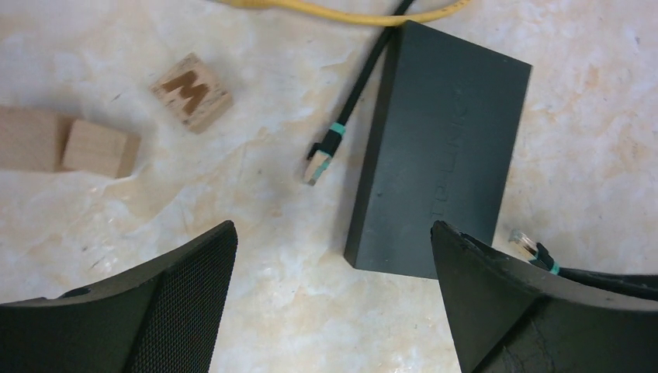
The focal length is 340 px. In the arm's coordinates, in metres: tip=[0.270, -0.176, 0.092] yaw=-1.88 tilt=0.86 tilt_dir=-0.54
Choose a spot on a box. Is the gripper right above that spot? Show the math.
Box: at (442, 148)
Going straight down, the gripper lands at: (304, 210)
Gap right in the picture ≈ 0.087 m
Gap up in the picture ≈ 0.041 m
Picture right, in the arm's axes = (cos(yaw), sin(yaw)) = (cos(-1.88), sin(-1.88)) = (-0.304, -0.953)
Picture up, in the arm's axes = (-sin(yaw), cos(yaw)) = (0.953, -0.304)
Move = gap right * picture right + gap up * picture up = 0.087 * (-0.304, -0.953) + 0.041 * (0.953, -0.304) = (0.013, -0.095) m
Target = tip + move = (0.270, -0.176) + (0.013, -0.095) = (0.283, -0.271) m
Distance to move = sqrt(0.013^2 + (-0.095)^2) = 0.096 m
Lined up (within 0.02 m)? 0.096 >= 0.02, so no
